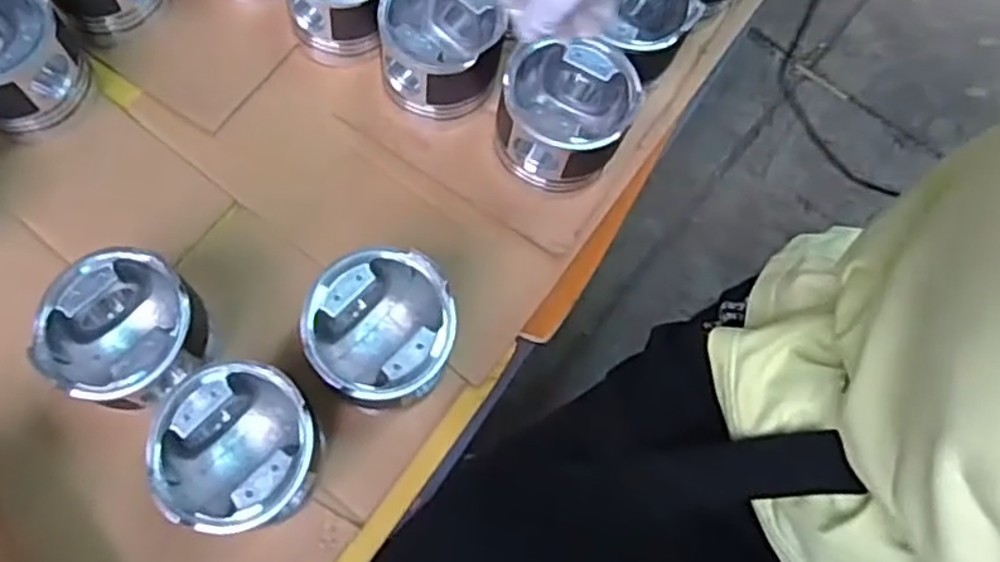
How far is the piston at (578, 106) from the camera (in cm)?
58.8
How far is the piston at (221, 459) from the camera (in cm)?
48.7
